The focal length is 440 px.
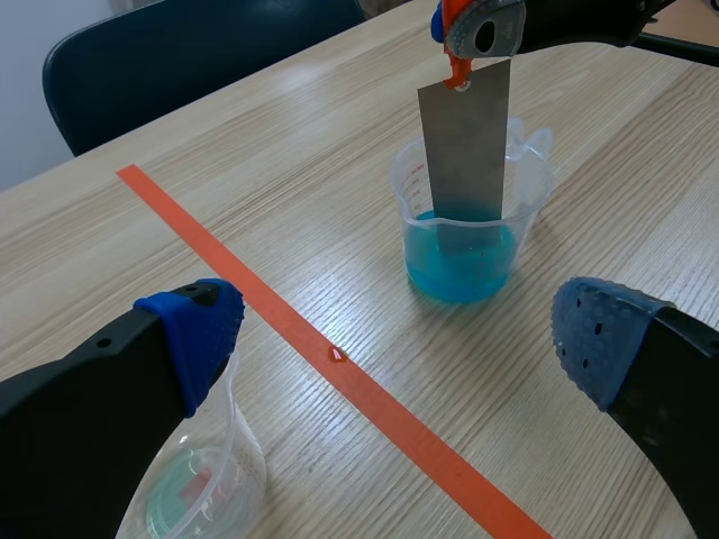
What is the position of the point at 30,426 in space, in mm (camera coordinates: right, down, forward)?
(-46, 21, 61)

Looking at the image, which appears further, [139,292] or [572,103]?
[572,103]

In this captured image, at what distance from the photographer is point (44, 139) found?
3.757 ft

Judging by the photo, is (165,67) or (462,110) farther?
(165,67)

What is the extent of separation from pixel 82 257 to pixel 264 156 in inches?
7.33

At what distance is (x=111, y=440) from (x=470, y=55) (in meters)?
0.169

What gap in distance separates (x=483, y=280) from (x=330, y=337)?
0.106 m

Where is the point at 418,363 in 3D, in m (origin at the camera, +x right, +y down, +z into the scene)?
(0.035, 0.053, 0.277)

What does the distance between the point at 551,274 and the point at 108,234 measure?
0.364 m

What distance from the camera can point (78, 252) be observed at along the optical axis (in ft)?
1.215

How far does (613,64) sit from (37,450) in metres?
0.618

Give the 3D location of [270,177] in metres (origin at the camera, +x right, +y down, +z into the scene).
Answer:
(-0.087, -0.094, 0.414)

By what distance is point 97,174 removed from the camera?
0.442 m

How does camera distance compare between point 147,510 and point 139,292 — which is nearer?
point 147,510

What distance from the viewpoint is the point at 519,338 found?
283mm

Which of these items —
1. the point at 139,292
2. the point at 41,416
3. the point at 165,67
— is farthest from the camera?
the point at 165,67

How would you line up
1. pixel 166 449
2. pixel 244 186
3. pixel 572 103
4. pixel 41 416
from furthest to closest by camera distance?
pixel 572 103
pixel 244 186
pixel 166 449
pixel 41 416

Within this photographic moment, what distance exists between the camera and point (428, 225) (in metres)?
0.250

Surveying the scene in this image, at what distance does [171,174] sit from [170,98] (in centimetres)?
16.1

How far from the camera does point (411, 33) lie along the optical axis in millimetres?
599

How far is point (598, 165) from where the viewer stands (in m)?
0.389

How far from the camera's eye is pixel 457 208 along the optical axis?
26.0 cm

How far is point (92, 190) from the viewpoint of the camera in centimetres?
42.5
